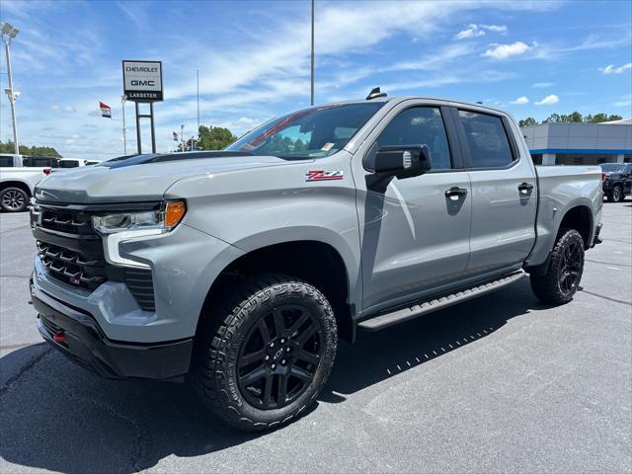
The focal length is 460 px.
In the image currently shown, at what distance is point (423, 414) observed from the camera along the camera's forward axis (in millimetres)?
2875

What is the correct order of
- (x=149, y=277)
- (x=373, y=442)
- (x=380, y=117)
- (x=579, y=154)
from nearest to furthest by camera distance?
(x=149, y=277)
(x=373, y=442)
(x=380, y=117)
(x=579, y=154)

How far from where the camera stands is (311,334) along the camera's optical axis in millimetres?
2744

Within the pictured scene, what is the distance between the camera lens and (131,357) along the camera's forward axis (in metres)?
2.19

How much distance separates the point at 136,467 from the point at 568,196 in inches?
178

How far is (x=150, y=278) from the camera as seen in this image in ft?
6.98

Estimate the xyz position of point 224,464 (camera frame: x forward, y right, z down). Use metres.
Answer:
(2.39, -0.47, 1.17)

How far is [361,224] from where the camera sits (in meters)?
2.88

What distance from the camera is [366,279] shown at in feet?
9.77

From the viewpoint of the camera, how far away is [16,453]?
2449 mm

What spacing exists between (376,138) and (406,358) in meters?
1.78

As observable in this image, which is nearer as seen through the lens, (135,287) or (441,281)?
(135,287)

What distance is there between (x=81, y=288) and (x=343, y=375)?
6.27 feet

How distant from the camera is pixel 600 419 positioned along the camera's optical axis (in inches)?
111

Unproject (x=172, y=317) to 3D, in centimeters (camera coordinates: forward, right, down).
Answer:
(218, -68, 38)

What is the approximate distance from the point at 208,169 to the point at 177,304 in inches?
27.8

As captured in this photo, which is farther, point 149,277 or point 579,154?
point 579,154

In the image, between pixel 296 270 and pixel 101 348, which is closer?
pixel 101 348

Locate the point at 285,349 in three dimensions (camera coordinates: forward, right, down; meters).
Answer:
(2.66, -0.17, 0.64)

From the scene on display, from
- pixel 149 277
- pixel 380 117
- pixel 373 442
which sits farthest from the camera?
pixel 380 117

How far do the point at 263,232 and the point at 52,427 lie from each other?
1707 mm

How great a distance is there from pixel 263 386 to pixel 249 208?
1023 millimetres

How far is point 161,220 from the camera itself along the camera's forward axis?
2178 mm
